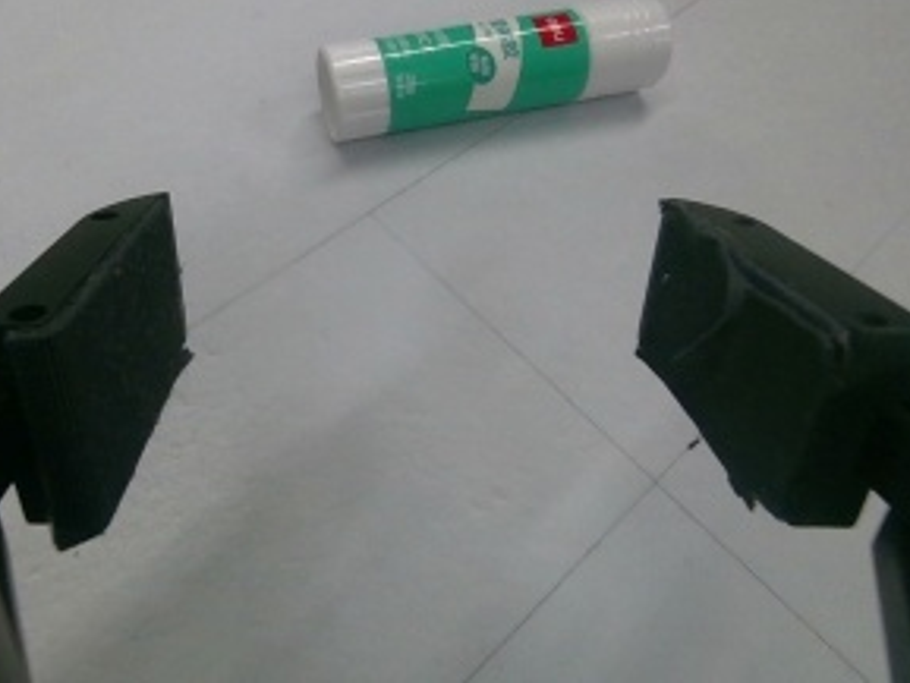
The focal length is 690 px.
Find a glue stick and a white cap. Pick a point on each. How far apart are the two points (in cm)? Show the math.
Glue stick: pixel (505, 64), depth ≈ 17.9 cm
White cap: pixel (625, 20), depth ≈ 18.4 cm
Gap across the image ≈ 3.6 cm
Depth gap = 18.4 − 17.9 = 0.5 cm
Total distance = √(gap across the image² + depth gap²) = √(3.6² + 0.5²) = 3.6 cm
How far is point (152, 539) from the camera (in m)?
0.13
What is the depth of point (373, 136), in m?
0.19
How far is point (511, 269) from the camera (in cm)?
17.0
